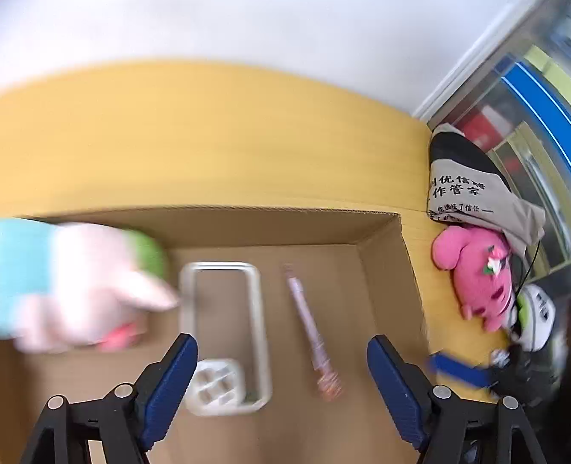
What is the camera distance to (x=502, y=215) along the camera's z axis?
37.8 cm

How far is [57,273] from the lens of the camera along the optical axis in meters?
0.128

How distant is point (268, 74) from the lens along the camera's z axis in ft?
1.751

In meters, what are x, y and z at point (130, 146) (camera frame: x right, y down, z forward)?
(-0.219, -0.130, 0.315)

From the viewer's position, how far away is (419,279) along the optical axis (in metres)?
0.384

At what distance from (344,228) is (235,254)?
0.129 meters

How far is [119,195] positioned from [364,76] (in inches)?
25.68

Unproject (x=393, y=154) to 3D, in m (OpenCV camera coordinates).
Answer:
(0.241, -0.182, 0.541)

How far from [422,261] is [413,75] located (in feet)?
1.848

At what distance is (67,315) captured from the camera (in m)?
0.128

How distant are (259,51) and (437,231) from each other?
554mm

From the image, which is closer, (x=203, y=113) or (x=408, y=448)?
(x=408, y=448)

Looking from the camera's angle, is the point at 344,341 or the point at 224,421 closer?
the point at 224,421

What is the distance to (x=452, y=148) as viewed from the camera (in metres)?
0.565

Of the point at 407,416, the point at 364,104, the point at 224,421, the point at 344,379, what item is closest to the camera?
the point at 407,416

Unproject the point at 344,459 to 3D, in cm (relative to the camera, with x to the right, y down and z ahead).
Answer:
(6.8, 25.1, 20.6)

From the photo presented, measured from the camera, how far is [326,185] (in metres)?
0.403

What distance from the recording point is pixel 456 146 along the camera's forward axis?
1.851 ft

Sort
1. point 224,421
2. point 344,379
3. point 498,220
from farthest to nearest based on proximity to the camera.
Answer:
point 498,220
point 344,379
point 224,421

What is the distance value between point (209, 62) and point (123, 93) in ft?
0.712

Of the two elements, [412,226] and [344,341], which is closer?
[344,341]

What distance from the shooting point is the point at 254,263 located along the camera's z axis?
287 mm

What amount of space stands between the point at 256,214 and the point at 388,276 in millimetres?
173
